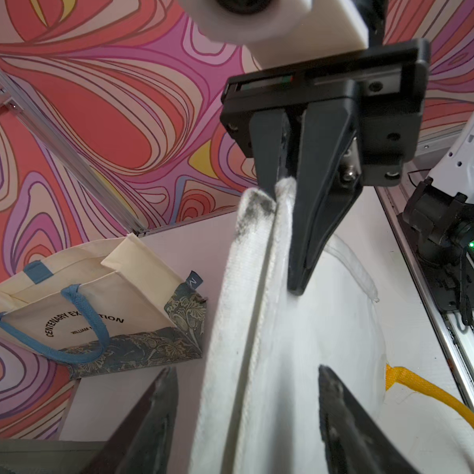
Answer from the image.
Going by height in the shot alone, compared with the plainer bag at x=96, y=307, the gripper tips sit lower.
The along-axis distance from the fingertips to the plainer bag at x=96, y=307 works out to 270 mm.
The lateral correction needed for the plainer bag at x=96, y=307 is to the left.
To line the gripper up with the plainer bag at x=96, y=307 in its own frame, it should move 239 mm to the left and 206 mm down.
